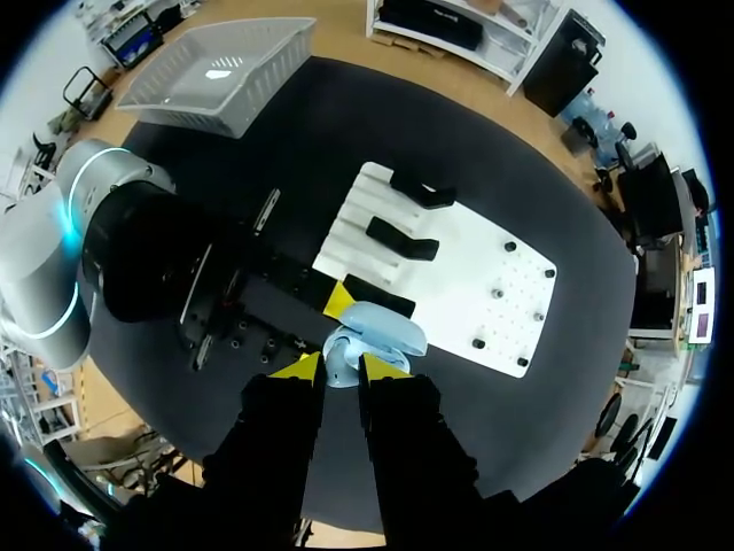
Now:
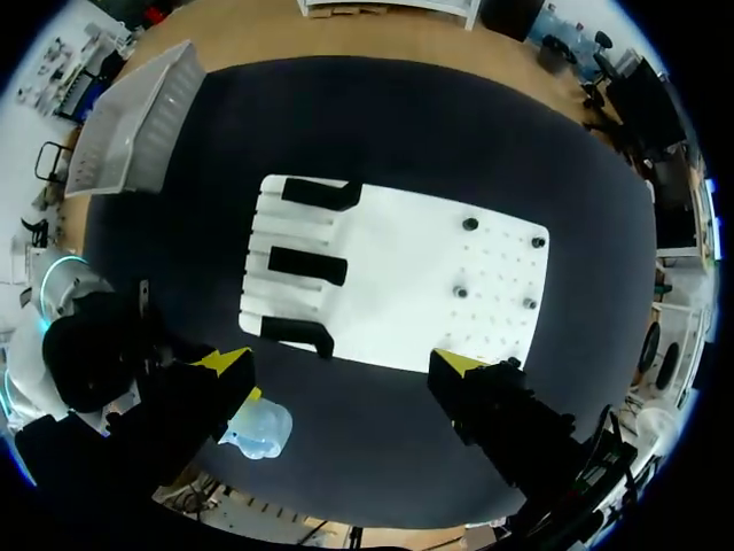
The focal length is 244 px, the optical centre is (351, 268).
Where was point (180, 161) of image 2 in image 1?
[272, 118]
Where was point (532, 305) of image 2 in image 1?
[540, 319]
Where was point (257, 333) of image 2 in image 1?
hidden
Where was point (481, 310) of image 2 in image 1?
[506, 313]
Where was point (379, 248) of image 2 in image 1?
[447, 245]
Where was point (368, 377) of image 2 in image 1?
hidden
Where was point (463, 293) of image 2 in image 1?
[498, 296]
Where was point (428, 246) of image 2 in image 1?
[480, 254]
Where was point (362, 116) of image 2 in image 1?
[448, 146]
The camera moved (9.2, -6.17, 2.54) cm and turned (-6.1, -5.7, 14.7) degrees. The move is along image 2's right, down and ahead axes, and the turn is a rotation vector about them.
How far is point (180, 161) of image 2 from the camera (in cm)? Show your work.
Match in image 1: (272, 118)
Lens distortion: too large to triangulate
Depth by eye ≈ 23.9 cm
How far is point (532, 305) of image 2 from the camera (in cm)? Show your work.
Match in image 1: (540, 319)
Lens distortion: too large to triangulate
Depth by eye ≈ 18.2 cm
